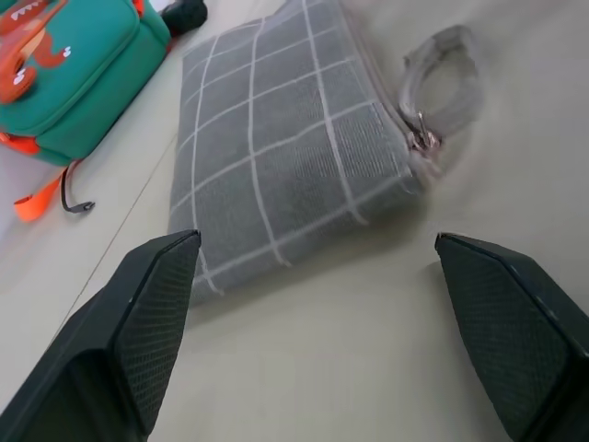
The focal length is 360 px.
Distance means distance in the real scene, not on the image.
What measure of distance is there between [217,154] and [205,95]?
58mm

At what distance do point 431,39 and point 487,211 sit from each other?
0.262 ft

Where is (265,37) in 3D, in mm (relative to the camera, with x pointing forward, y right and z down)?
(204, -14, -105)

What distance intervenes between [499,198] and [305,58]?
108mm

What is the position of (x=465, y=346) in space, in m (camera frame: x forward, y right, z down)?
(0.085, 0.041, 0.029)

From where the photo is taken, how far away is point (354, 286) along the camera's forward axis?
119mm

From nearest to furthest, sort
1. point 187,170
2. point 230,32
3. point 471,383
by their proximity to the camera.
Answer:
point 471,383 → point 187,170 → point 230,32

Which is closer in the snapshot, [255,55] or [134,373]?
[134,373]

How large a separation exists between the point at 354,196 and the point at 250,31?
0.17 meters

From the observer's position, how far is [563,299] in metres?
0.06

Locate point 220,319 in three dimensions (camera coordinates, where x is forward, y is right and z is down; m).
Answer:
(0.150, -0.029, 0.040)

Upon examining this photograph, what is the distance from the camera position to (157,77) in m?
0.43

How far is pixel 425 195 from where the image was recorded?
0.12 m

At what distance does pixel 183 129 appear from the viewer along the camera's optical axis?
0.20 meters

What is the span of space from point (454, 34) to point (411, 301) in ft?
0.35

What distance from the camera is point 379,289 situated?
0.371ft

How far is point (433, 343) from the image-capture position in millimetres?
95

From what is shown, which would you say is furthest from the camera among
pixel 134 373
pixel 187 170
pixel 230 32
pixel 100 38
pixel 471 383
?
pixel 100 38

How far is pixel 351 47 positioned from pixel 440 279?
0.10m

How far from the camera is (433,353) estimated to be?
94 mm

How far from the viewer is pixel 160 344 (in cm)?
7.1

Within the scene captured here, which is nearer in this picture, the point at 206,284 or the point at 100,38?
the point at 206,284
